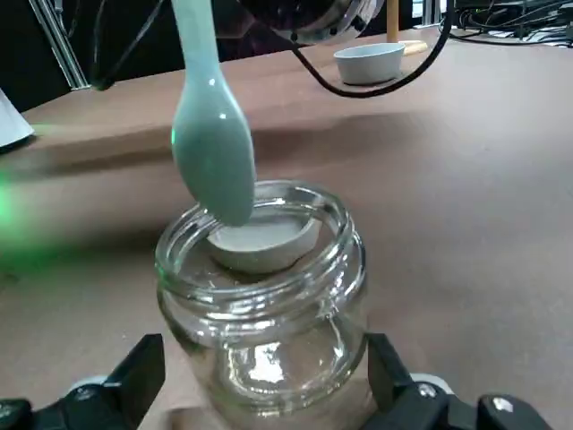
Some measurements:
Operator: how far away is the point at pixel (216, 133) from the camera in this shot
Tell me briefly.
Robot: Around 14.4 centimeters.
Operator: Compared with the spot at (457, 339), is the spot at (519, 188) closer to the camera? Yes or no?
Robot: no
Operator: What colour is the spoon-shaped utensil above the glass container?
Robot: It is pale green.
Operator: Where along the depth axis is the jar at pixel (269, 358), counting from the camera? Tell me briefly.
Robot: Somewhere near 13.6 centimeters.
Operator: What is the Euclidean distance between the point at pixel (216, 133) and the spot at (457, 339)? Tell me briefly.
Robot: approx 13.9 centimeters
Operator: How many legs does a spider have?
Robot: A spider has eight legs.
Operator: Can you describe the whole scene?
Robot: A robot's gripper is reaching around a clear container on a plain brownish tabletop, with a smooth, rounded utensil hanging above its opening. Behind it are a small bowl, part of a machine and some dark cables. A patch of green light falls on the left of the table.
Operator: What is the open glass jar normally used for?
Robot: It is normally used for storing food or other small items.
